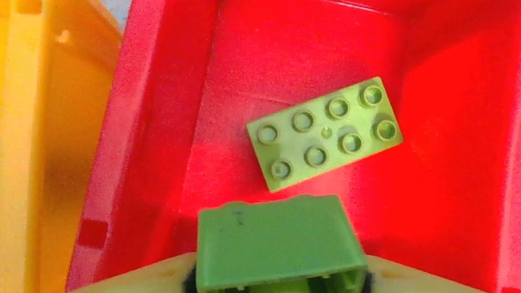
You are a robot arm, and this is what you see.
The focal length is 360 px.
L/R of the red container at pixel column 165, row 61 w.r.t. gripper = left
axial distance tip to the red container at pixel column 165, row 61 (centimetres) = 4
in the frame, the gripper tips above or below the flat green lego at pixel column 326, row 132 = below
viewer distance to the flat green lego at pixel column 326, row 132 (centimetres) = 15
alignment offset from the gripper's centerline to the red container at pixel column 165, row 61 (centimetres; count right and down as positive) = -3, -5
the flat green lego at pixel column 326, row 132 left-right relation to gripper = right
